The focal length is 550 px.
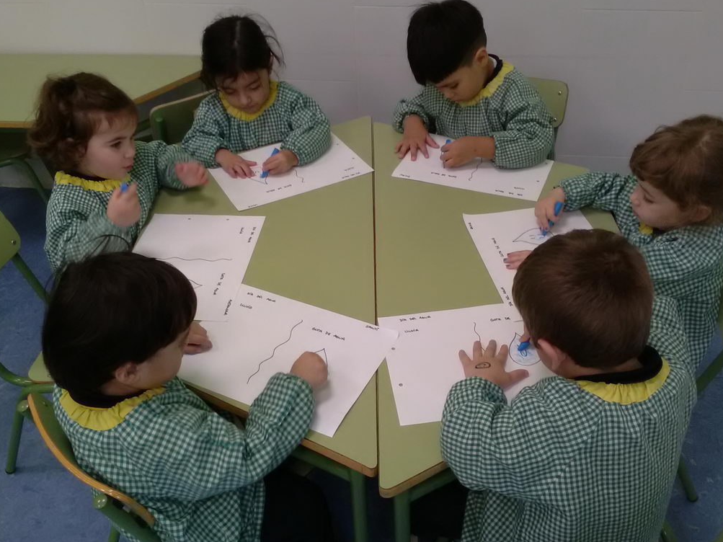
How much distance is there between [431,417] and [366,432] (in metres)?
0.12

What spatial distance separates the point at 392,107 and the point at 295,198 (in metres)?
1.18

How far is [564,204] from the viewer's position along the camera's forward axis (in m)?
1.44

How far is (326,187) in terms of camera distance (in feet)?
5.19

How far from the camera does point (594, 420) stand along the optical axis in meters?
0.86

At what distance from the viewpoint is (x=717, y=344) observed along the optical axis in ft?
6.94

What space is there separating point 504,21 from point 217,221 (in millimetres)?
1529

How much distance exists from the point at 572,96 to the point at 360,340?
185 cm

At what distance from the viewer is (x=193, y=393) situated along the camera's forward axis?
1.03 metres

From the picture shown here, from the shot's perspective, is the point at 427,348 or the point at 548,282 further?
the point at 427,348

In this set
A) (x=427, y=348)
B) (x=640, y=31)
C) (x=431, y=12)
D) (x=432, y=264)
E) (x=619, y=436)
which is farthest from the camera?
(x=640, y=31)

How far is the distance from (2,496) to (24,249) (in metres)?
1.35

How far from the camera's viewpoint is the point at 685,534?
1.56 meters

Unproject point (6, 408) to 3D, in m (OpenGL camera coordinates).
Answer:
(-1.27, -0.49, -1.95)

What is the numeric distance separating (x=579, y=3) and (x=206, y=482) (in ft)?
7.18

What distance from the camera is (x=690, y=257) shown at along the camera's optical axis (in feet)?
3.99

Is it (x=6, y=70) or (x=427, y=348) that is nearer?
(x=427, y=348)

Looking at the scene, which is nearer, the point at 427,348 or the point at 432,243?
the point at 427,348

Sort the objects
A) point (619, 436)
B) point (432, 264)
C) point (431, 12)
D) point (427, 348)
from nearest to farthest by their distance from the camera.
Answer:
1. point (619, 436)
2. point (427, 348)
3. point (432, 264)
4. point (431, 12)

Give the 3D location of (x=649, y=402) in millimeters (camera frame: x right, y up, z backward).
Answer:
(462, -211, -881)

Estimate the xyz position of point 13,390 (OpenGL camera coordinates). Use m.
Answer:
(-1.28, -0.44, -2.00)

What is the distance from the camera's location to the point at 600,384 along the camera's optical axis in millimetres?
899

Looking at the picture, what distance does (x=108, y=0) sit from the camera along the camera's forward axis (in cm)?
235
